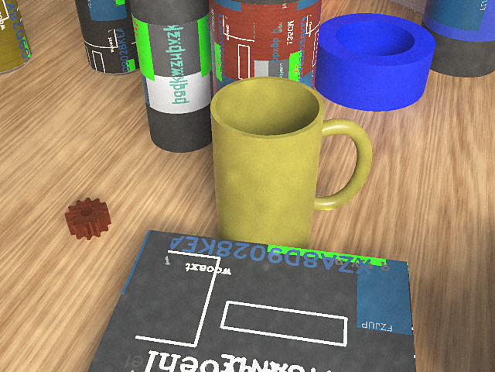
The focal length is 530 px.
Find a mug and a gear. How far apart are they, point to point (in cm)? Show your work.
Mug: pixel (275, 166), depth: about 29.7 cm
Gear: pixel (87, 218), depth: about 37.4 cm
Difference across the image: about 13.4 cm
Depth difference = 37.4 - 29.7 = 7.7 cm
Straight-line distance = sqrt(difference across the image^2 + depth difference^2) = sqrt(13.4^2 + 7.7^2) = 15.5 cm
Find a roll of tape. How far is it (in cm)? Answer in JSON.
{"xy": [372, 73], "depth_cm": 47.5}
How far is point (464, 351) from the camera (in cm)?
30.9
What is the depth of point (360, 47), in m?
0.560
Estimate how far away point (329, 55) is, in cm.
49.1
